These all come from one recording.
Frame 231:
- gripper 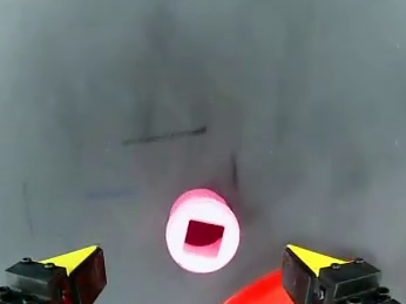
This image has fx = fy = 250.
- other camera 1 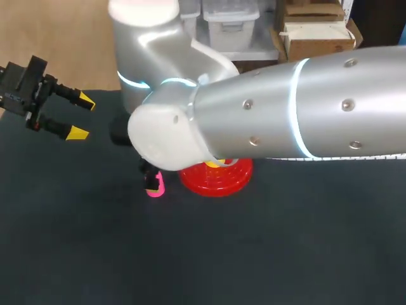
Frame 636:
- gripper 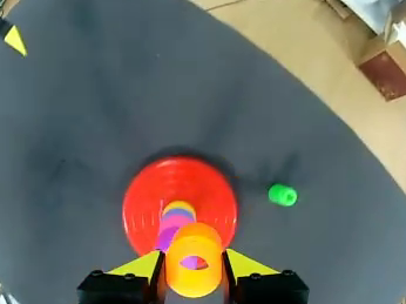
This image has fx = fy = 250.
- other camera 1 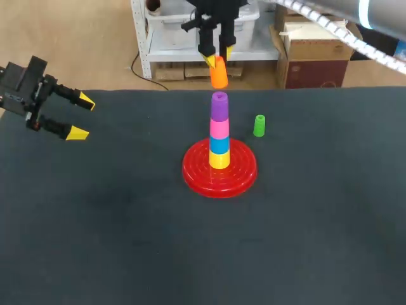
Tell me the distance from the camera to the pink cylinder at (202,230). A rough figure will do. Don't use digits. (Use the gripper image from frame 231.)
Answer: twelve centimetres
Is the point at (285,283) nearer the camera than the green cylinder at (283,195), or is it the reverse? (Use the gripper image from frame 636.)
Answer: the point at (285,283)
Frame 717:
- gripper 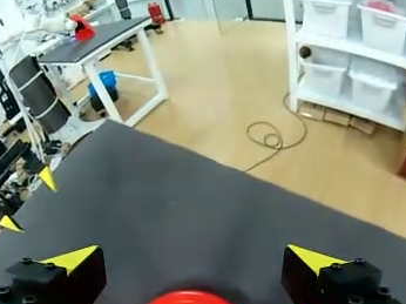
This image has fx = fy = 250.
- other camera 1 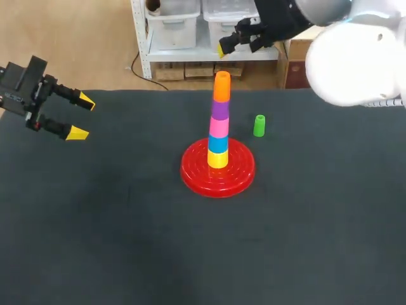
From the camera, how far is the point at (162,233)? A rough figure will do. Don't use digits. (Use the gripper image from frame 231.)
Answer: fifteen centimetres
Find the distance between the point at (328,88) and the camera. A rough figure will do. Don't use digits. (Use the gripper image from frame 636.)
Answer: one hundred nineteen centimetres
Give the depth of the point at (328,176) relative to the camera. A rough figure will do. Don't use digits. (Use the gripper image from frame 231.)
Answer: sixteen centimetres
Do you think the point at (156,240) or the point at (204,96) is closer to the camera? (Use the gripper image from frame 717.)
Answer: the point at (156,240)
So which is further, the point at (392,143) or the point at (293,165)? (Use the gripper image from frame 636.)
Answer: the point at (392,143)
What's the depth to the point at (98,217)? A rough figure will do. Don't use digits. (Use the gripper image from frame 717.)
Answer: forty-seven centimetres
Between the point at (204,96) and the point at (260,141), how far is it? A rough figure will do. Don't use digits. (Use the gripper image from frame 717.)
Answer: seventy-three centimetres
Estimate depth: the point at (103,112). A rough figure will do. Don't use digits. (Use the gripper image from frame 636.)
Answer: thirty-seven centimetres
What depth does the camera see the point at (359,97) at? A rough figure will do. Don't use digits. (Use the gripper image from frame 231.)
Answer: sixteen centimetres
